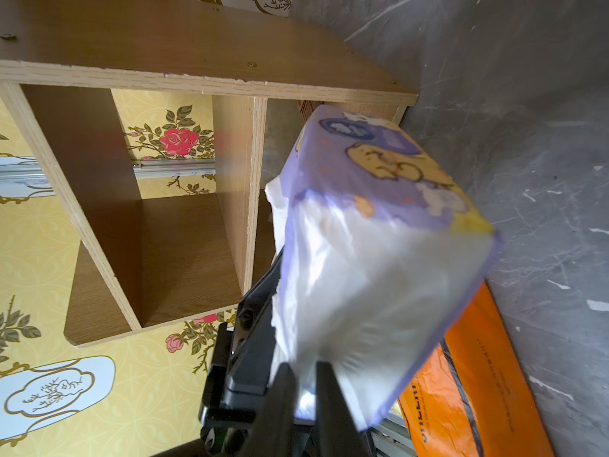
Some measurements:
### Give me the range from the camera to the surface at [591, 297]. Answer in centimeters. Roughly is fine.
17 centimeters

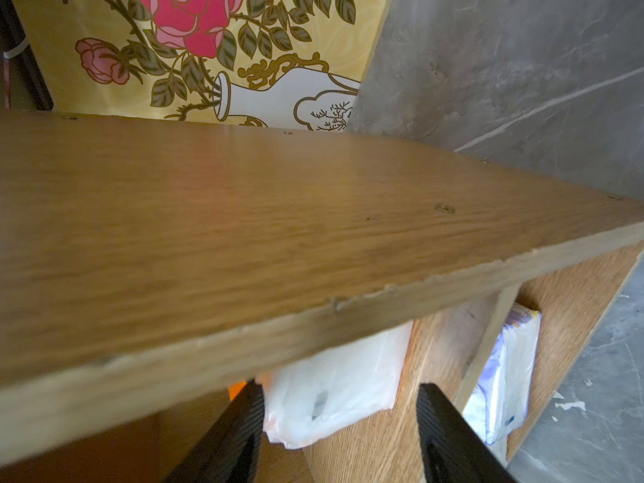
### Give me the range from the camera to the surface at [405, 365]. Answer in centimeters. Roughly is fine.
13 centimeters

